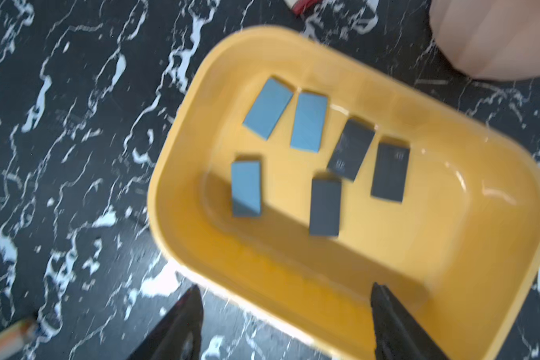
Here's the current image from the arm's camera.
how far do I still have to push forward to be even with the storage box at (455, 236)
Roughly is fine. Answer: 11 centimetres
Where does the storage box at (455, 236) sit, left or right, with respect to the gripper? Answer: right
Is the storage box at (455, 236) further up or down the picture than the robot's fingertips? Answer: up
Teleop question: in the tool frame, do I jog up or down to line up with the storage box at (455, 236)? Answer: down
